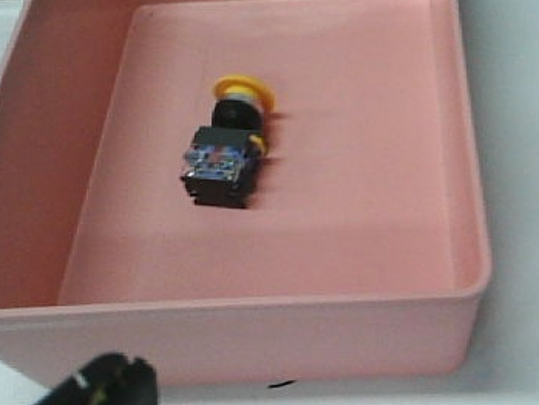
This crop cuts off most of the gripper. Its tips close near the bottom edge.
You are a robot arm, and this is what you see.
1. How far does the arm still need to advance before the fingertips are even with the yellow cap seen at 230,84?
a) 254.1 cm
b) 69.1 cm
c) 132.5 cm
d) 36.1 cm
d) 36.1 cm
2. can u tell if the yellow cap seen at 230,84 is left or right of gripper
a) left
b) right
a) left
